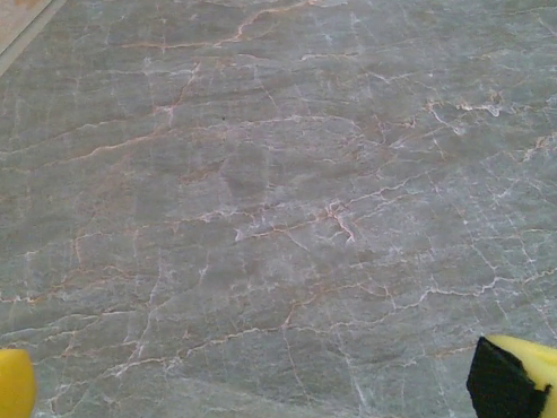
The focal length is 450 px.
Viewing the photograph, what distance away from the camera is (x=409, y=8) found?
30.2 cm

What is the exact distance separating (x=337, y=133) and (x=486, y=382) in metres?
0.16

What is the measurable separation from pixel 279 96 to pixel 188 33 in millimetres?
93

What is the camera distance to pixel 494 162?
21.7 centimetres

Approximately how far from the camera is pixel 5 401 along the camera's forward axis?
85 millimetres

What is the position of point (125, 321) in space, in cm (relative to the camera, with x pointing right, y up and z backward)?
(-6.0, -4.4, -17.1)

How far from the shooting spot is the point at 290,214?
0.20 metres

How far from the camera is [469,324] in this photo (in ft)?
0.56

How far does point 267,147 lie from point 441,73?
0.371 feet

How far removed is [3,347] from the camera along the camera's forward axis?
0.541ft

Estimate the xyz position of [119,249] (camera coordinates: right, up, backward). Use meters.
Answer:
(-0.070, -0.018, -0.191)

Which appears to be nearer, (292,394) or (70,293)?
(292,394)

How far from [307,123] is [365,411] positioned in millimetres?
142

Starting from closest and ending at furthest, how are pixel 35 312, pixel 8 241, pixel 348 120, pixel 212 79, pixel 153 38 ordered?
pixel 35 312 → pixel 8 241 → pixel 348 120 → pixel 212 79 → pixel 153 38

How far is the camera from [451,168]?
0.21 m

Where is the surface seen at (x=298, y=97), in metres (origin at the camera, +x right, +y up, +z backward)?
(0.011, 0.062, -0.249)

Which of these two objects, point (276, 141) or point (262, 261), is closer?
point (262, 261)

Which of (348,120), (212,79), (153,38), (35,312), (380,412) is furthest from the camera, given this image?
(153,38)

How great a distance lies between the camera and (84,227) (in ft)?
0.65

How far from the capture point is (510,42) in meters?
0.27

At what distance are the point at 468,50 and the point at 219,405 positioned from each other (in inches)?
9.49

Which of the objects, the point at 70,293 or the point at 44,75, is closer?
the point at 70,293
